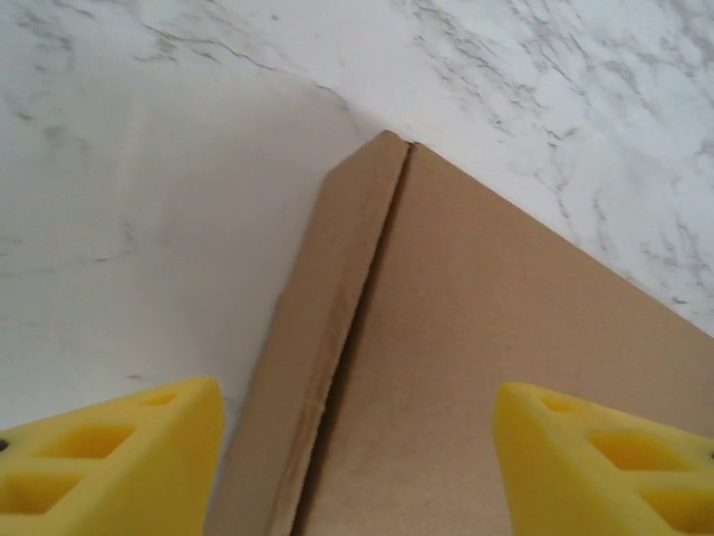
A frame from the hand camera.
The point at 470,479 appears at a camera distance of 5.4 inches.
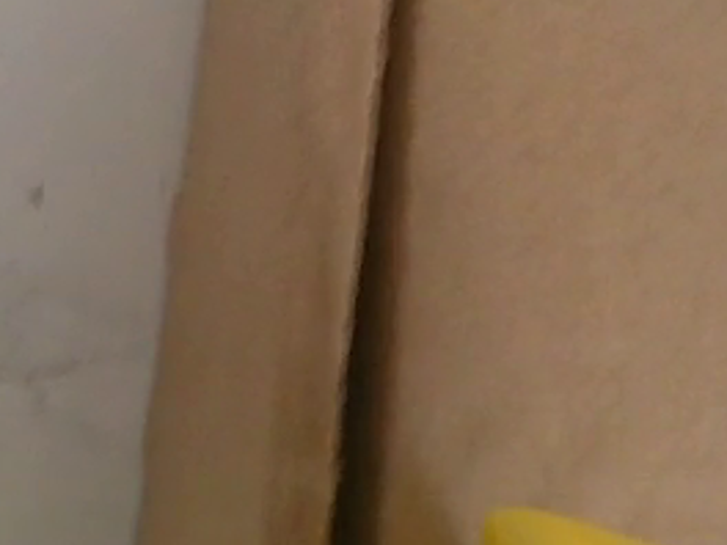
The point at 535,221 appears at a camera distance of 4.2 inches.
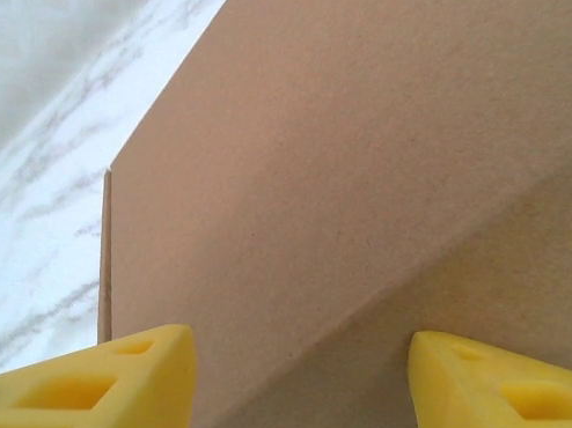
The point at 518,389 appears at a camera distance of 2.7 inches.
